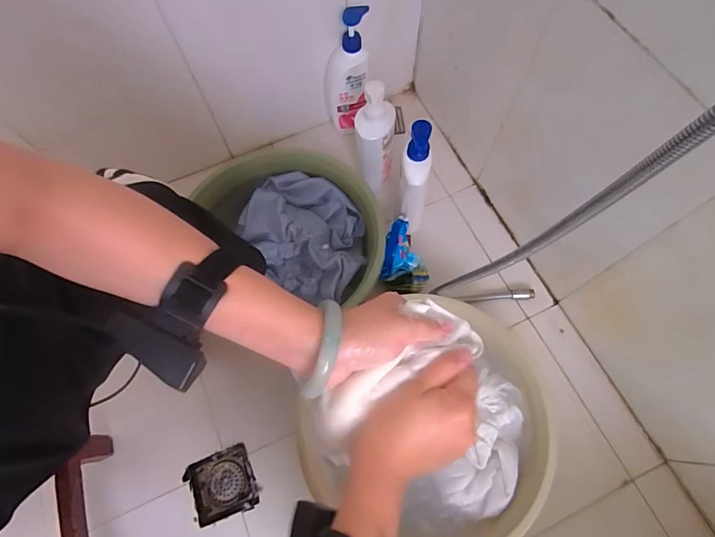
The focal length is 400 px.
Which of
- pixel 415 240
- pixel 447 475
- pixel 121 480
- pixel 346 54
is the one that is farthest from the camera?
pixel 415 240

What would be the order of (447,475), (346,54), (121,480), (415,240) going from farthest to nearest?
(415,240)
(346,54)
(121,480)
(447,475)

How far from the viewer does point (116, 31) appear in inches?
23.22

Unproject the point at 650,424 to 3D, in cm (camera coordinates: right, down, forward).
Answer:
(48.4, 25.8, 66.3)

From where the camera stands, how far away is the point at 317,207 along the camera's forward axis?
0.759 metres

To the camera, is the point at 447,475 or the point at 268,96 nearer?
the point at 447,475

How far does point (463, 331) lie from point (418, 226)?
0.526 m

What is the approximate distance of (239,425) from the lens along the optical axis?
71.6 centimetres

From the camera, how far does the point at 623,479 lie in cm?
66.4

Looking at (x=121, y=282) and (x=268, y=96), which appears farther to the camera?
(x=268, y=96)

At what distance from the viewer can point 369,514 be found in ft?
0.904

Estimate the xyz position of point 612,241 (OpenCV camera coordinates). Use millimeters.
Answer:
(427, -45, 670)

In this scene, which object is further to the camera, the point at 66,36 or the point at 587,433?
the point at 587,433

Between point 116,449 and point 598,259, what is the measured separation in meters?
0.899

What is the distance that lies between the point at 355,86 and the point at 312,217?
11.52 inches

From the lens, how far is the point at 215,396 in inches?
28.46

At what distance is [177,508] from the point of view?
66.7 cm

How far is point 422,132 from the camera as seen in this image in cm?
61.1

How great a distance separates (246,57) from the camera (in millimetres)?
741

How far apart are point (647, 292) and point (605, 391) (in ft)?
0.747

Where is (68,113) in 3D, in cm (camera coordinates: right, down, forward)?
(-48.7, -26.1, 67.5)

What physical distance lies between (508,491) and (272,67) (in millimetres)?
814

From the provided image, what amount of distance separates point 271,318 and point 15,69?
625 mm
